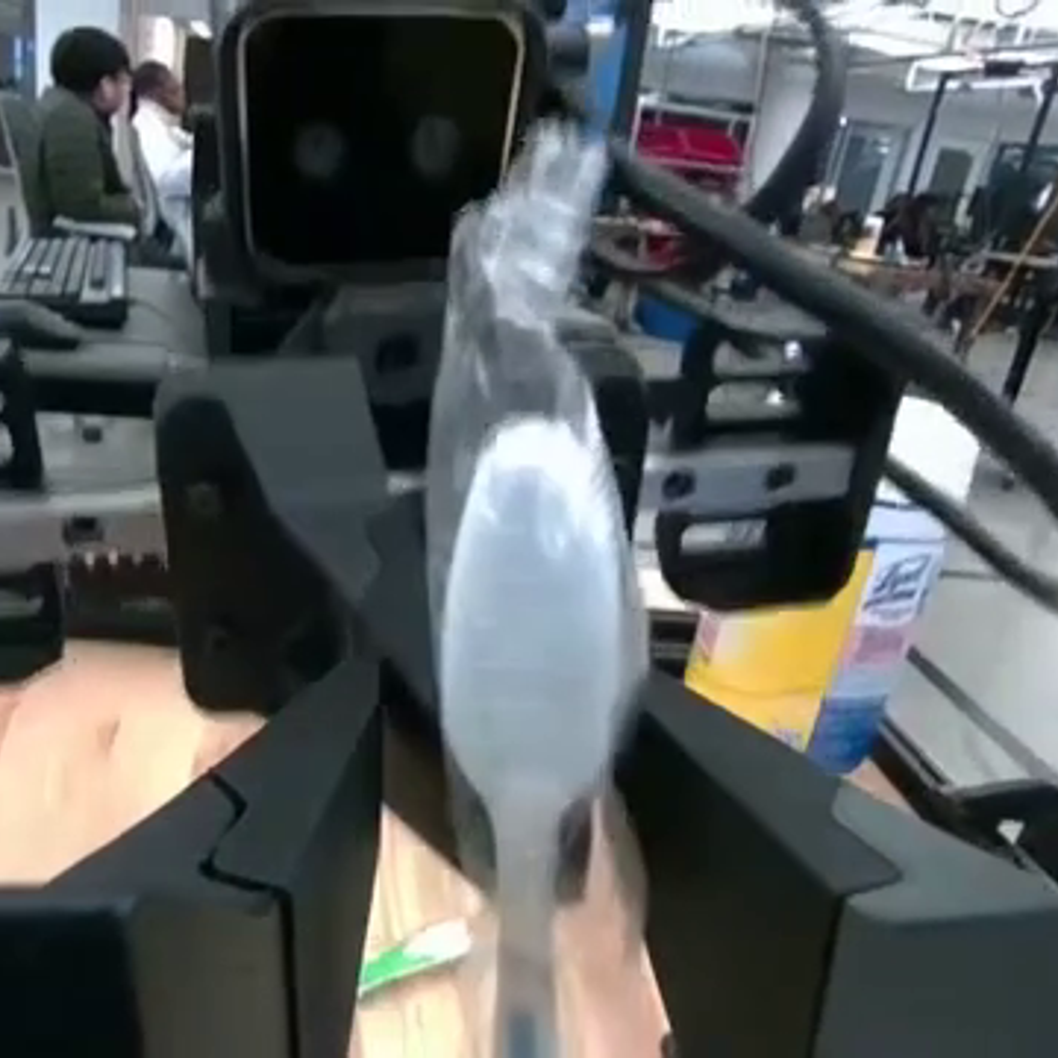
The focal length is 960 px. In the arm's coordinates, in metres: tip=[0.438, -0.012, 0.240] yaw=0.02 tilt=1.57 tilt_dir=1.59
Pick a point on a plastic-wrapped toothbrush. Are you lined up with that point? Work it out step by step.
Plastic-wrapped toothbrush: pixel (530, 633)
Spot straight below the gripper: below the picture
Offset right in the picture ≈ -0.001 m
Offset up in the picture ≈ -0.018 m (as if seen from straight overhead; perspective puts the point's pixel above the landing spot)
Picture right, in the arm's axes = (cos(yaw), sin(yaw)) = (cos(0.02), sin(0.02)) = (1.000, 0.020)
Picture up, in the arm's axes = (-sin(yaw), cos(yaw)) = (-0.020, 1.000)
Move = offset right × picture right + offset up × picture up = -0.001 × (1.000, 0.020) + (-0.018) × (-0.020, 1.000) = (-0.001, -0.018) m
New position = tip + move = (0.438, -0.012) + (-0.001, -0.018) = (0.437, -0.030) m
Distance to move = √((-0.001)² + (-0.018)²) = 0.018 m
Lined up (within 0.02 m)? 0.018 < 0.02, so yes
